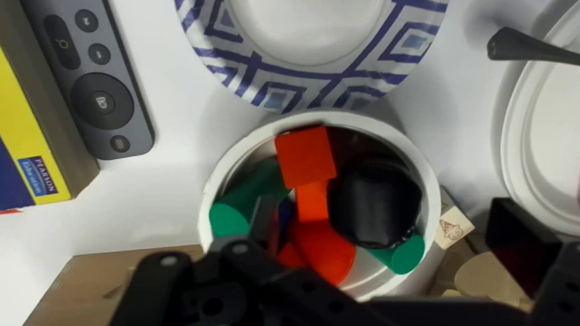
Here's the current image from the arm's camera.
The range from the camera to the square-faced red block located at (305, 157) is 22 cm.
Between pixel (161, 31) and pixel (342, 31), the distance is 11 cm.
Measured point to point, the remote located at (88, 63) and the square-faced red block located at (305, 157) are 15 cm apart.
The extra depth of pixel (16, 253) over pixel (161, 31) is 8 cm.
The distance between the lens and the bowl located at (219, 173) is 23 cm.
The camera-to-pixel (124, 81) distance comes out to 26 cm.
